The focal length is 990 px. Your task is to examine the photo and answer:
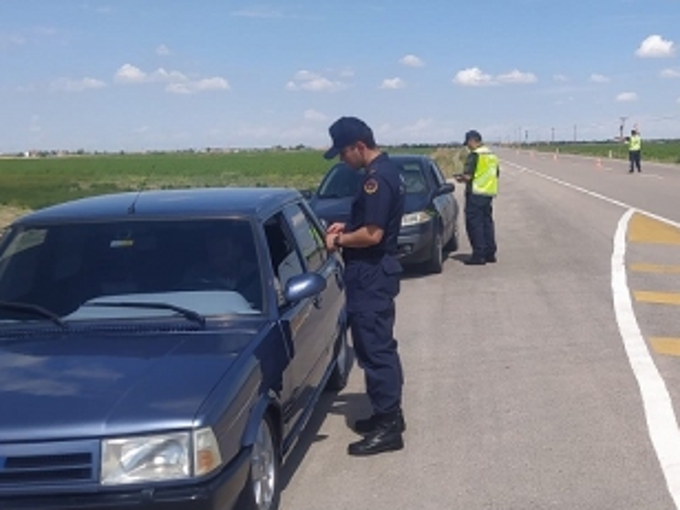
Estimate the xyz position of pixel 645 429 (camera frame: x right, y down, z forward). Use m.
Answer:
(1.76, 1.01, 5.53)

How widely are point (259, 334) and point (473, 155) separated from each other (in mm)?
8904

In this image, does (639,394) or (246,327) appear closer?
(246,327)

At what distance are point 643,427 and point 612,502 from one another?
3.93 ft

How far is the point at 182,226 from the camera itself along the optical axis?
5579 mm

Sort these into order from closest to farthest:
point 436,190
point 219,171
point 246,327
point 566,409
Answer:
1. point 246,327
2. point 566,409
3. point 436,190
4. point 219,171

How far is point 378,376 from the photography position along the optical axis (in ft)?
18.1

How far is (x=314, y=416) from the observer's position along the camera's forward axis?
6.40m

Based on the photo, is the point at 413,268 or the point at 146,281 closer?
the point at 146,281

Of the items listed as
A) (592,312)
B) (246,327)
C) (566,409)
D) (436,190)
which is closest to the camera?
(246,327)

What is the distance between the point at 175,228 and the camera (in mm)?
5571

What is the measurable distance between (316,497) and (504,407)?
69.6 inches

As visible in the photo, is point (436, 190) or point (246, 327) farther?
point (436, 190)

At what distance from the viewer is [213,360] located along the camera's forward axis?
4364 mm

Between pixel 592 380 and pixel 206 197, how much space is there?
2.88 metres

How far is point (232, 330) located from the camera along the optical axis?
4.86m

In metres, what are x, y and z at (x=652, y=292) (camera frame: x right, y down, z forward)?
(3.34, 0.40, 10.31)

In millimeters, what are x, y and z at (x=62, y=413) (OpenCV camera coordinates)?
(-1035, 602, 3909)

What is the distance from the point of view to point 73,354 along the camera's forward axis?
4.57 metres

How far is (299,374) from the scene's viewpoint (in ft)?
17.4

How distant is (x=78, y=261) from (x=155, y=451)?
1970mm

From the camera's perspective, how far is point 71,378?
425 centimetres

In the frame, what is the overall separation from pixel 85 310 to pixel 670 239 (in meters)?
12.2
